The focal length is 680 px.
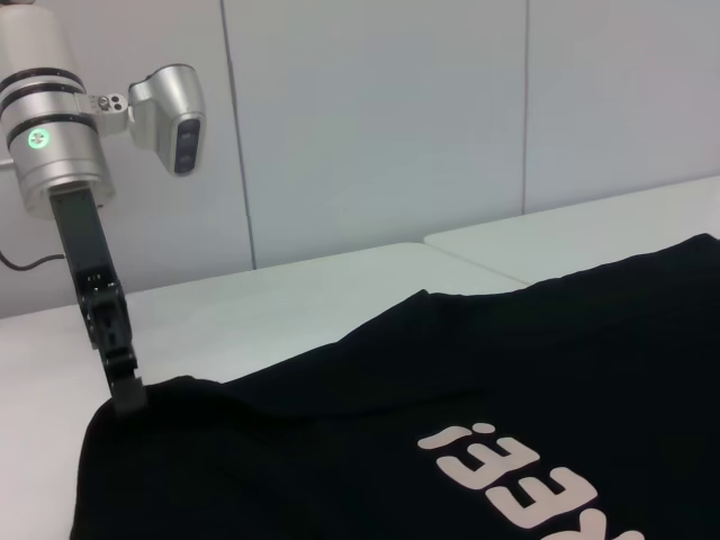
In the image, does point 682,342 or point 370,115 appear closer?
point 682,342

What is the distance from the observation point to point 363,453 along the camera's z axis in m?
0.404

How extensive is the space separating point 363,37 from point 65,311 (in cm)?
45.0

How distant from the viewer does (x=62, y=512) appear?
38.2 cm

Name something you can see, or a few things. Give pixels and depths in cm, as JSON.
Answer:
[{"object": "pale panelled wall", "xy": [370, 124], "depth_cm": 83.8}]

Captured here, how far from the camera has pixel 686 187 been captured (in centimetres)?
105.7

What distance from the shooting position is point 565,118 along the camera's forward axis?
95.3cm

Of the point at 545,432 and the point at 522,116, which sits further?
the point at 522,116

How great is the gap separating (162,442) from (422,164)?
55.8 cm

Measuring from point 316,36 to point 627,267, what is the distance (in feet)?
1.398

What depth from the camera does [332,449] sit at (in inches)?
16.14

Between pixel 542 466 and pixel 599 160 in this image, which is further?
pixel 599 160

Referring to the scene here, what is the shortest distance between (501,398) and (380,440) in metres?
0.095

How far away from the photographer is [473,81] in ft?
2.883

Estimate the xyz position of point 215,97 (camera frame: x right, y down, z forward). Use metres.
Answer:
(-0.167, -0.192, 0.756)

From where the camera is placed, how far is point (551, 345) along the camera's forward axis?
0.537 metres

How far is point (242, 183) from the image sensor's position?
31.30 inches

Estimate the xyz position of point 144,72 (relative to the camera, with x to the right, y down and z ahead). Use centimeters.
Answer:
(-23.3, -20.9, 72.1)
